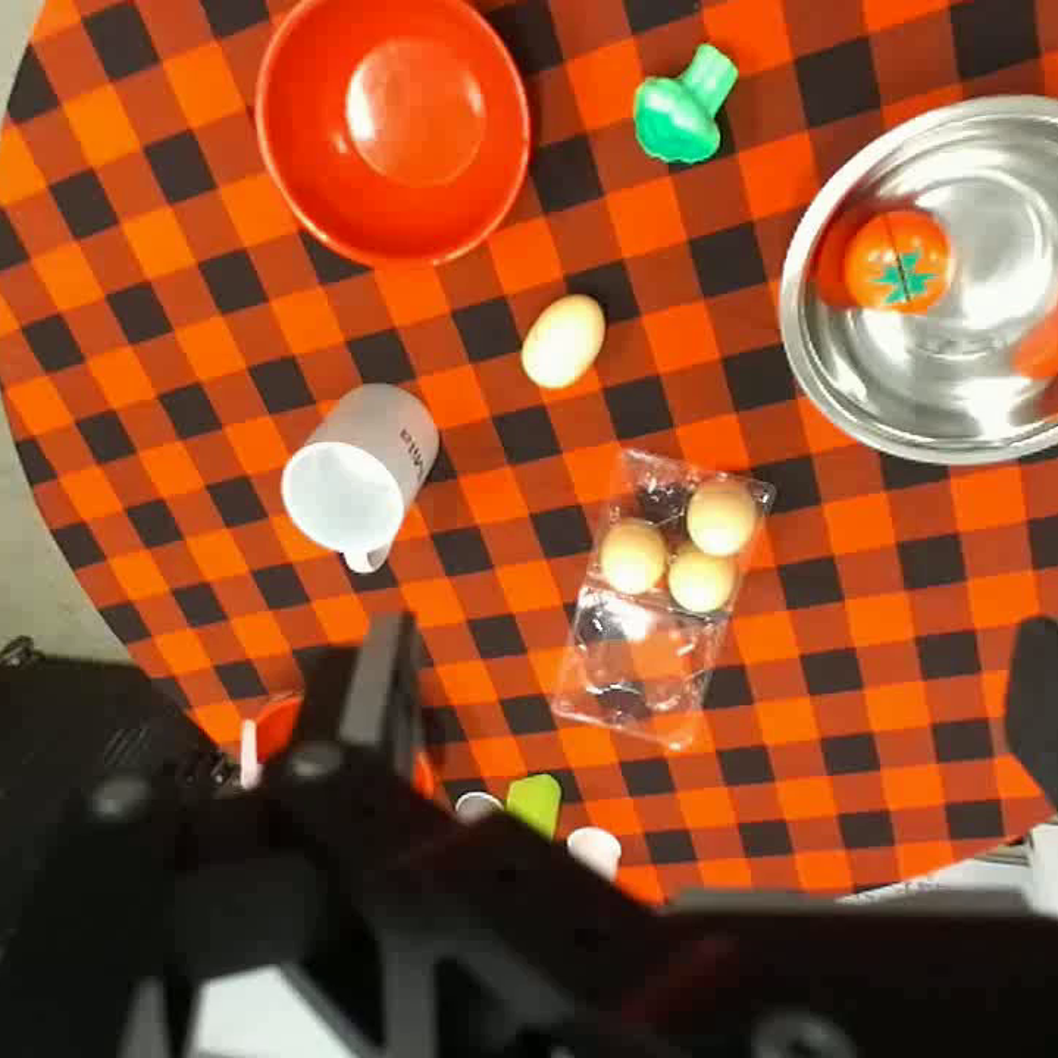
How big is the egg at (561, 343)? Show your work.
True span ≈ 6.0 cm
Edge pixels: (529, 376), (598, 306)
Apparent span = √((598 - 529)² + (376 - 306)²) = 98 px
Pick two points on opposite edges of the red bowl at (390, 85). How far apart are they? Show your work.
True span ≈ 16.0 cm
Edge pixels: (259, 132), (528, 132)
Apparent span = 528 - 259 = 269 px
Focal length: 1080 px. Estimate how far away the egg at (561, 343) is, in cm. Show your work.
Depth = focal length · true span / apparent span = 1080 · 6.0 / 98 = 66.1 cm
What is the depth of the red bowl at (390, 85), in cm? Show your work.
Depth = focal length · true span / apparent span = 1080 · 16.0 / 269 = 64.2 cm
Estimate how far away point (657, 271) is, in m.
0.68
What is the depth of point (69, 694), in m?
2.06
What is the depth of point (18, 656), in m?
2.14
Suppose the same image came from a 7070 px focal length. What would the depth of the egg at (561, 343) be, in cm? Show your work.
Depth = focal length · true span / apparent span = 7070 · 6.0 / 98 = 432.9 cm
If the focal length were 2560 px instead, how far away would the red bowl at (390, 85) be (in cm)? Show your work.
Depth = focal length · true span / apparent span = 2560 · 16.0 / 269 = 152.3 cm
